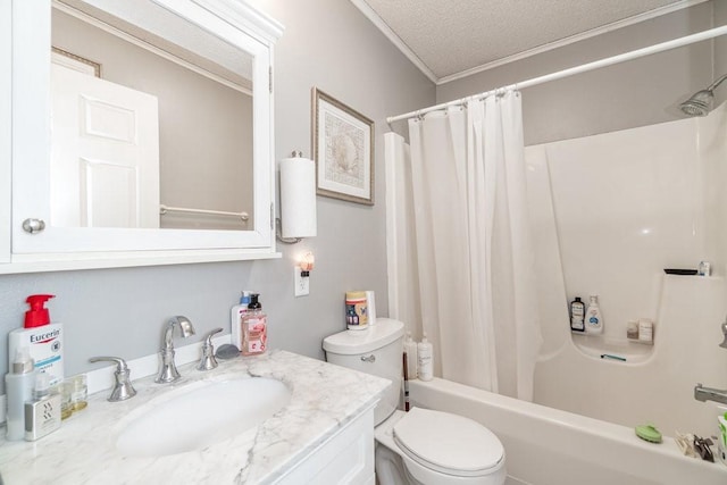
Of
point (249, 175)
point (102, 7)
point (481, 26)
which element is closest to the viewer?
point (102, 7)

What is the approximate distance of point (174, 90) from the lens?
85cm

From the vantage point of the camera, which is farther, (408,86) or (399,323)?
(408,86)

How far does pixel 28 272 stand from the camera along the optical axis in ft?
1.83

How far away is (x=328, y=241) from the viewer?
1387 mm

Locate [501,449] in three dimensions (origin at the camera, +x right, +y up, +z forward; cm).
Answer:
(48, -72, 106)

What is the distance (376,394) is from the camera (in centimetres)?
73

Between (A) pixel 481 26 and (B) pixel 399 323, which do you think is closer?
(B) pixel 399 323

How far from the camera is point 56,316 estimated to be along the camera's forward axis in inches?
25.9

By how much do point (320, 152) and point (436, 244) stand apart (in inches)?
31.9

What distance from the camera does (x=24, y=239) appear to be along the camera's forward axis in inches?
22.2

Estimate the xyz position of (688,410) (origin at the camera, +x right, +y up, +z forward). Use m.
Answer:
(1.57, -0.81, 1.47)

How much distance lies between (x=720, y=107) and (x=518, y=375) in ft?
5.34

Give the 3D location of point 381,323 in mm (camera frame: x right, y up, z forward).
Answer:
(86, -395, 1496)

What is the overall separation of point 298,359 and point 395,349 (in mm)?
550

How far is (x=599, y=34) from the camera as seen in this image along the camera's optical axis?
1881 millimetres

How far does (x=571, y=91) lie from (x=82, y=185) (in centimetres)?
250

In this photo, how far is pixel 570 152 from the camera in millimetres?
1946

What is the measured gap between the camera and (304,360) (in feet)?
3.09

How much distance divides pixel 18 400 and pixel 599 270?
2447 mm

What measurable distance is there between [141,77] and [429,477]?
146 centimetres

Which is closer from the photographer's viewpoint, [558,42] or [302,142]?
[302,142]

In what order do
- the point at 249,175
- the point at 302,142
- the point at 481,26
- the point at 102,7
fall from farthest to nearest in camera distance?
1. the point at 481,26
2. the point at 302,142
3. the point at 249,175
4. the point at 102,7
